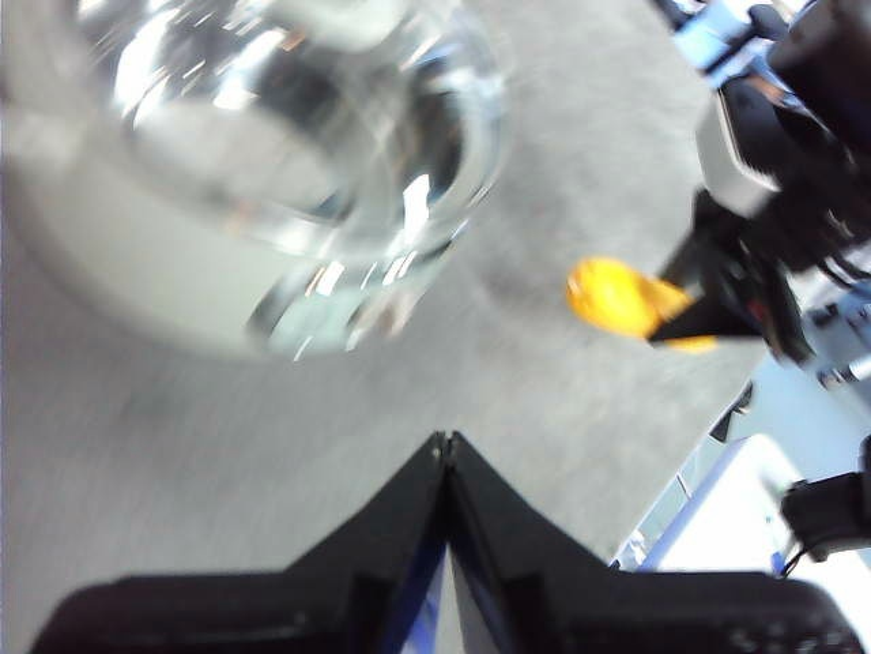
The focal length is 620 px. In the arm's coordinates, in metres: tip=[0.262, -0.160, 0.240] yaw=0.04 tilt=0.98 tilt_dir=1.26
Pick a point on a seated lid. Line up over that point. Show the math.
Seated lid: pixel (293, 130)
Where the gripper would land: (230, 597)
Gap right in the picture ≈ -0.015 m, ignoring height (the point only appears right of the landing spot because of the viewpoint)
Gap up in the picture ≈ 0.305 m
Picture right, in the arm's axes = (cos(yaw), sin(yaw)) = (cos(0.04), sin(0.04)) = (0.999, 0.040)
Picture up, in the arm's axes = (-sin(yaw), cos(yaw)) = (-0.040, 0.999)
Move = gap right × picture right + gap up × picture up = -0.015 × (0.999, 0.040) + 0.305 × (-0.040, 0.999) = (-0.027, 0.304) m
Goal = tip + move = (0.262, -0.160) + (-0.027, 0.304) = (0.235, 0.144) m
Distance to move = √((-0.027)² + 0.304²) = 0.305 m
Lined up already (within 0.02 m)? 0.305 ≥ 0.02, so no
